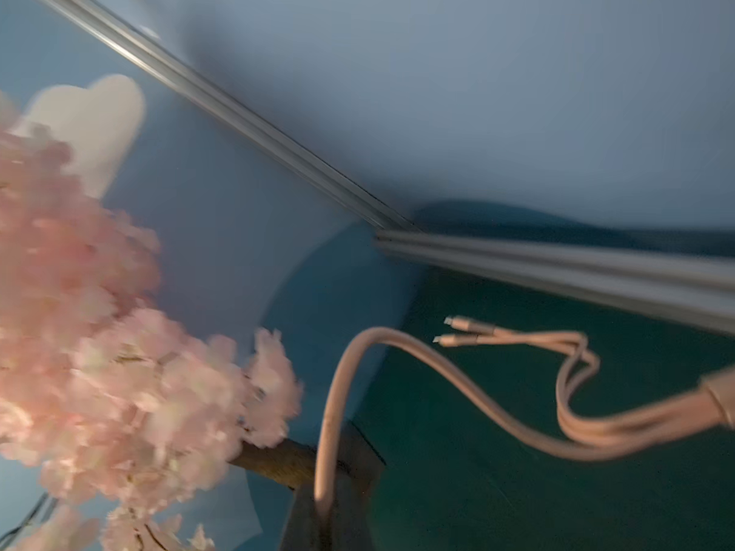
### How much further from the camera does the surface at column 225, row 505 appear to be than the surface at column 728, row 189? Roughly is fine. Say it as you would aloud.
forty-one centimetres

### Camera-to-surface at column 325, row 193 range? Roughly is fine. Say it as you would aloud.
sixty-nine centimetres

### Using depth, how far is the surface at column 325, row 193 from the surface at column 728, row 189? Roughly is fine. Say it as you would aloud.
fifty-one centimetres

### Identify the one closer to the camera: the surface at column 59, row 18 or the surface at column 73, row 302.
the surface at column 73, row 302

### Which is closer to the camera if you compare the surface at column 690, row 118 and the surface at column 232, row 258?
the surface at column 690, row 118

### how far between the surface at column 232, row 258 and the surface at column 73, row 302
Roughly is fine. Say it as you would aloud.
thirty-two centimetres

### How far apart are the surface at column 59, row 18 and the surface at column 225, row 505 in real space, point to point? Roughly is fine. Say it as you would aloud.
seventy-seven centimetres

